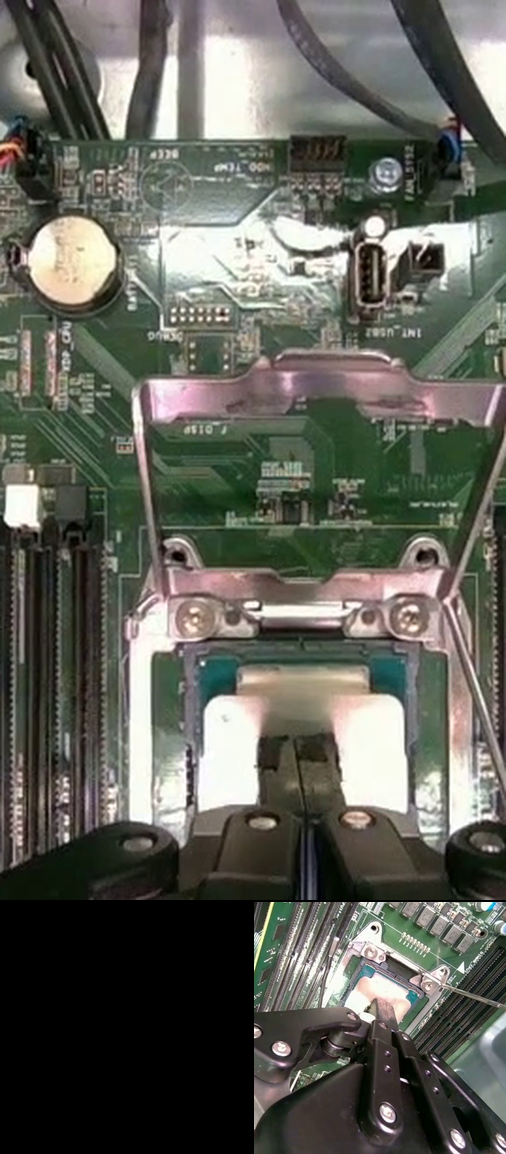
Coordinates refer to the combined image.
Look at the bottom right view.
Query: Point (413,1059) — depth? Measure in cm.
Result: Approx. 10.5 centimeters
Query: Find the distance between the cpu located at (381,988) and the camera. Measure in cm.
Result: Approx. 14.7 centimeters
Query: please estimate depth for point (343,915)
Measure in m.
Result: Approx. 0.126 meters
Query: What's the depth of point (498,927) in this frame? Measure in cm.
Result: Approx. 13.3 centimeters
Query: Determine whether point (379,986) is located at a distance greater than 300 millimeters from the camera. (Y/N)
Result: N
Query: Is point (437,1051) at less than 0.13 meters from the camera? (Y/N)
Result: N
